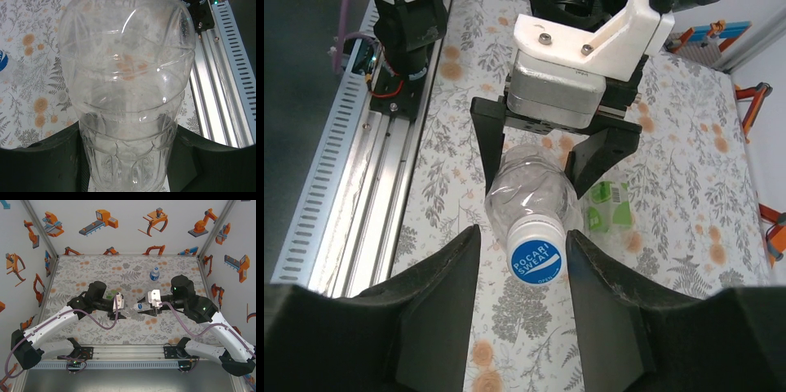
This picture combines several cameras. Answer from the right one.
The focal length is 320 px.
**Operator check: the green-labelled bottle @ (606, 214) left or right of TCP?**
right

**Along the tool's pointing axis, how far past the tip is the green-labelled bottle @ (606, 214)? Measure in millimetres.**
221 mm

